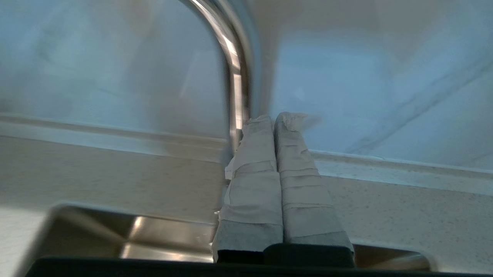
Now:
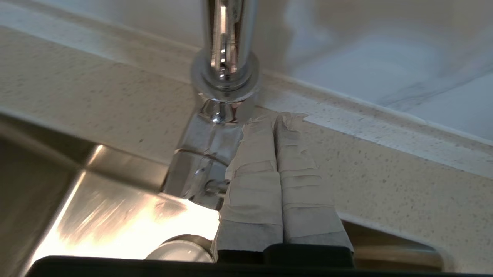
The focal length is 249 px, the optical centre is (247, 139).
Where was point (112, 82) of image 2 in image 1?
[157, 170]
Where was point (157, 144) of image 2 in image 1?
[196, 210]
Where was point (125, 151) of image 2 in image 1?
[174, 219]
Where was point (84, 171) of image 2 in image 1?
[128, 244]
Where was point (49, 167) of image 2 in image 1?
[103, 244]
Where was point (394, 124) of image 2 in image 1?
[361, 164]
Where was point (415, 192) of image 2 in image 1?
[393, 211]
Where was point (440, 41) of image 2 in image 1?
[365, 114]
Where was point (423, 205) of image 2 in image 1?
[400, 220]
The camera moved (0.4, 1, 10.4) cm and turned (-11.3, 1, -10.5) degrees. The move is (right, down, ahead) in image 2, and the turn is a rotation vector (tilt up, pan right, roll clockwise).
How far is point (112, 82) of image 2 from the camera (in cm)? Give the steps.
Match in image 1: (157, 170)
Lens distortion: small
Without the rotation = (157, 170) rotated by (11.3, -1, 10.5) degrees = (152, 104)
Parallax in x = 152 - 112 = 40 px
Pixels from centre = 152 - 247 = -95 px
Depth = (focal length * move right - pixels from centre * move ahead) / parallax = (249 * 0.4 - (-95) * 10.4) / 40 = (99.6 - (-988)) / 40 = 1087.6 / 40 = 27.2 cm
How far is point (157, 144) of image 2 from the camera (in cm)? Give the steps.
Match in image 1: (196, 210)
Lens distortion: small
Without the rotation = (196, 210) rotated by (11.3, -1, 10.5) degrees = (186, 149)
Parallax in x = 186 - 157 = 29 px
Pixels from centre = 186 - 247 = -61 px
Depth = (focal length * move right - pixels from centre * move ahead) / parallax = (249 * 0.4 - (-61) * 10.4) / 29 = (99.6 - (-634.4)) / 29 = 734 / 29 = 25.3 cm
